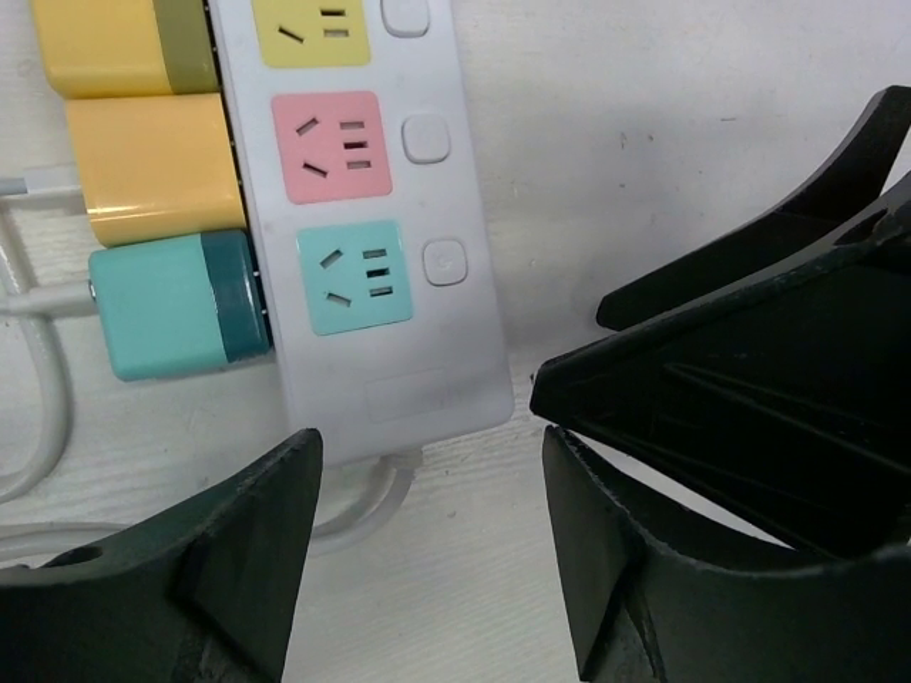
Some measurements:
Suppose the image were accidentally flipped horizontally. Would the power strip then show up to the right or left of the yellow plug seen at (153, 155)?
left
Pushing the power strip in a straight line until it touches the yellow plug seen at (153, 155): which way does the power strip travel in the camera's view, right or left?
left
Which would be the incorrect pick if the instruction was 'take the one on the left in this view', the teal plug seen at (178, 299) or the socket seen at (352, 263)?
the socket
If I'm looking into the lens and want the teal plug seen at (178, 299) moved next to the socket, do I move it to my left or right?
left
